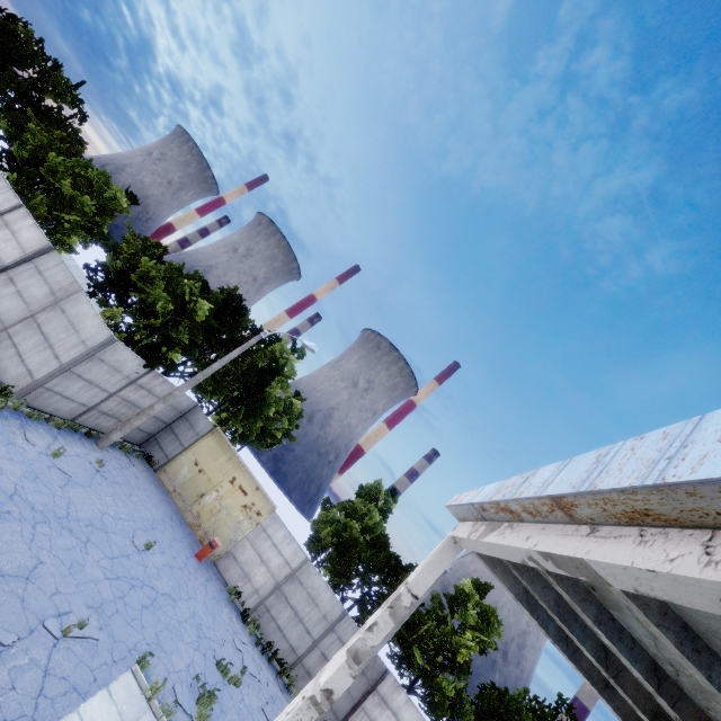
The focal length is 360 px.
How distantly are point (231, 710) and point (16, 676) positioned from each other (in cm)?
750

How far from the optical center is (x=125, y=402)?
1658cm

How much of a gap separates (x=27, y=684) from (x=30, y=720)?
24.0 inches

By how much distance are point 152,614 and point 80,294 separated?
461 inches

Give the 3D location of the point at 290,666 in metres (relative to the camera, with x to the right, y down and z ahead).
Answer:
(-3.23, 14.04, 16.55)

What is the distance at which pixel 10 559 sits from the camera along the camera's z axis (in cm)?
813

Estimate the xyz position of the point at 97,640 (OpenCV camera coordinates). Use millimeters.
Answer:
(-6282, 6686, 8609)

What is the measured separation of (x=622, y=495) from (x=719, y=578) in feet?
2.81

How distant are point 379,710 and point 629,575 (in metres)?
19.4

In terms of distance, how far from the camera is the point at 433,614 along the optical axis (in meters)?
21.1

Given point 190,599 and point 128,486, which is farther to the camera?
point 128,486

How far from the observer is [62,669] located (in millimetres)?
7441

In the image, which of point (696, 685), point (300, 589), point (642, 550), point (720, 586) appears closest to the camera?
point (720, 586)

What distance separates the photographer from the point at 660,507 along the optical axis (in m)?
2.71

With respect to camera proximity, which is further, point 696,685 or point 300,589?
point 300,589

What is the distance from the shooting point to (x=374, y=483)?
3353 centimetres

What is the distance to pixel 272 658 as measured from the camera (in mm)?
15977

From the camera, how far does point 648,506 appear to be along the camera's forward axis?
2.80 metres

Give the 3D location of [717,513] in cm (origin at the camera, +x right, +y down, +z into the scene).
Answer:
(231, 99, 234)

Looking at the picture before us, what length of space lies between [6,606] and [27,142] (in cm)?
2200

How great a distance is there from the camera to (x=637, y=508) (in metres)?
2.92

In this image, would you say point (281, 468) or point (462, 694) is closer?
point (462, 694)

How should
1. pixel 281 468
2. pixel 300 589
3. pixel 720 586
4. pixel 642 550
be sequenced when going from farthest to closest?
pixel 281 468
pixel 300 589
pixel 642 550
pixel 720 586
